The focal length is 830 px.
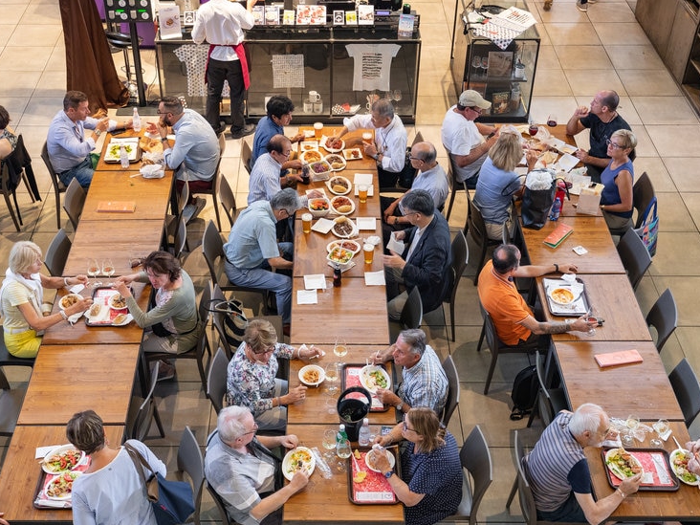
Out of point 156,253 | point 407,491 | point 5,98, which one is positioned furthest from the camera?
point 5,98

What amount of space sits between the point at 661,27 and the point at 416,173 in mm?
5648

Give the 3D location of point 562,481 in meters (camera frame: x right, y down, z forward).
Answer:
(1.45, 1.50, 5.76)

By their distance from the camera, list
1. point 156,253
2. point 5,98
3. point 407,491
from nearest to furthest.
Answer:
point 407,491 < point 156,253 < point 5,98

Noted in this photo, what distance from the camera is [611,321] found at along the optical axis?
6991mm

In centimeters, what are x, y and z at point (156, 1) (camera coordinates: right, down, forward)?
(-270, -364, 1148)

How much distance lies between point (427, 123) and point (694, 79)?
3846 mm

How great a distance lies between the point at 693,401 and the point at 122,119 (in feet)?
22.5

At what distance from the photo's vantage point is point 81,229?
7.75m

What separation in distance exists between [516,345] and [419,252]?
117 centimetres

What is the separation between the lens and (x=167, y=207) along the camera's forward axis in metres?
8.20

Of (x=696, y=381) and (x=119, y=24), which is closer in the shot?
(x=696, y=381)

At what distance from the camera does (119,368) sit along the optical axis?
640 centimetres

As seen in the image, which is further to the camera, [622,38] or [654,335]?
[622,38]

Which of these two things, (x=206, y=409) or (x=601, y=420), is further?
(x=206, y=409)

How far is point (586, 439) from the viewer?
18.8 feet

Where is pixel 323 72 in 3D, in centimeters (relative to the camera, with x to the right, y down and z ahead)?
(-34, -247, 1078)

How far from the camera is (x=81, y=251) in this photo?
24.6 feet

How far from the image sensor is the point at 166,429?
7256 mm

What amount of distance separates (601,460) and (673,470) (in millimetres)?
470

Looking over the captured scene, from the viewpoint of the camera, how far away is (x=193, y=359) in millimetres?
7778

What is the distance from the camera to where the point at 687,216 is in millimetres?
9667

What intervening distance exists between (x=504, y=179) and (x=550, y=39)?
18.7 feet
